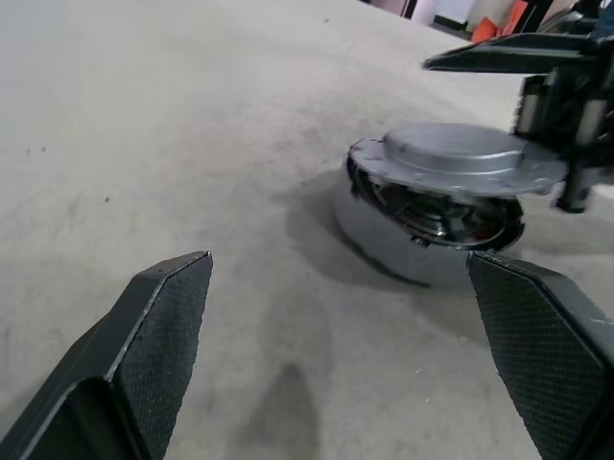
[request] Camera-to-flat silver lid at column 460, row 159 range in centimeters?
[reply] 14.9 cm
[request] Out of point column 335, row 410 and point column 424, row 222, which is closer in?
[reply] point column 335, row 410
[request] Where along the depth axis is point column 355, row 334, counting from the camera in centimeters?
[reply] 14.4 cm
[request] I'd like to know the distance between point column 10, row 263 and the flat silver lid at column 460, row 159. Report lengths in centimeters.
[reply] 17.6 cm
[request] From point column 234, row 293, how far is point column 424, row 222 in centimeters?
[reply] 8.2 cm
